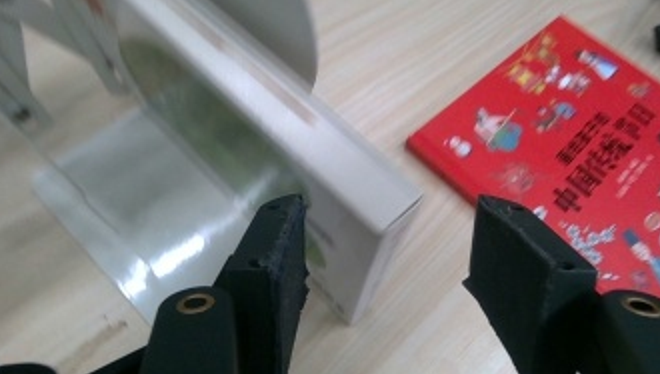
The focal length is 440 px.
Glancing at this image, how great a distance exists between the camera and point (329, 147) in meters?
0.13

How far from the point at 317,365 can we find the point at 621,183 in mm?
205

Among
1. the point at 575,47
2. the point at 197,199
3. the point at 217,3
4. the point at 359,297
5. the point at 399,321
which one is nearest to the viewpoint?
the point at 217,3

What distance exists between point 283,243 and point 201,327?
0.02 meters

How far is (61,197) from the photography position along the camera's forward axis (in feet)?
0.79

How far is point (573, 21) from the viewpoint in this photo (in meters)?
0.34

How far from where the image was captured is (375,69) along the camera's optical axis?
0.30m

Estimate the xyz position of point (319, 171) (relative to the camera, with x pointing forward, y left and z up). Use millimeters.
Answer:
(122, 3, 4)

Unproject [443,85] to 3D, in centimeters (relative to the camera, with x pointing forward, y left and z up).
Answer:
(29.5, -7.7, 7.0)

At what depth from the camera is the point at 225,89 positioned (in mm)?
136

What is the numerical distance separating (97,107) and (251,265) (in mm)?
242

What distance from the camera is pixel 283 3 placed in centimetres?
11.1

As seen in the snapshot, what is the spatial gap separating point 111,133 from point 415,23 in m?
0.22

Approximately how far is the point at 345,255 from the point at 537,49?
0.790 ft

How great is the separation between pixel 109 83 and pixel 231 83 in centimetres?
14.6

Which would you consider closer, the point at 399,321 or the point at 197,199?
the point at 399,321

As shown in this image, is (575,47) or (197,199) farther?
(575,47)

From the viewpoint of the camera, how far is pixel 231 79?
0.14m

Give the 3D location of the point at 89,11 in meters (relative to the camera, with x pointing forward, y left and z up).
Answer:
(0.207, 0.111, 0.081)

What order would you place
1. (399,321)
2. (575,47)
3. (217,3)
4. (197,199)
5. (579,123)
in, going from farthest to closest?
(575,47)
(579,123)
(197,199)
(399,321)
(217,3)

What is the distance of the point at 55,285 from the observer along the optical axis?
219 millimetres

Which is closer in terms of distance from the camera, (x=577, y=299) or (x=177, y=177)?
(x=577, y=299)

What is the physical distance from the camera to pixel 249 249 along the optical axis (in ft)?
0.26
